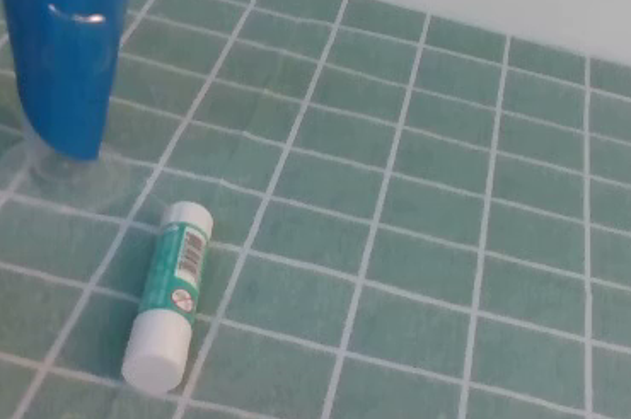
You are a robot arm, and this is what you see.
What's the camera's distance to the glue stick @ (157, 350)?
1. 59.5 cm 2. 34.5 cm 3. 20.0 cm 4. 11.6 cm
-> 2
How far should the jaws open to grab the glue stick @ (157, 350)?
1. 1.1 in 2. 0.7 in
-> 2
